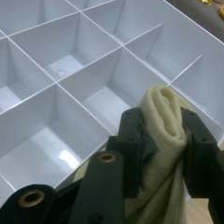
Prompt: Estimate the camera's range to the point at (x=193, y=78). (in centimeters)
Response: Looks like 23.8 cm.

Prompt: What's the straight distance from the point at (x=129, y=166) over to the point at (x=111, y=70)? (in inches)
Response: Roughly 6.6 in.

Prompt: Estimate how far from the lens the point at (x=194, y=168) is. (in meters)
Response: Its depth is about 0.071 m.

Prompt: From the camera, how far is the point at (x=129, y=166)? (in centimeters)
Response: About 7.3 cm from the camera.

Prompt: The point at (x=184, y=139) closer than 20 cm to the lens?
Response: Yes

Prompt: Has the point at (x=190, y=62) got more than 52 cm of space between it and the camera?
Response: No

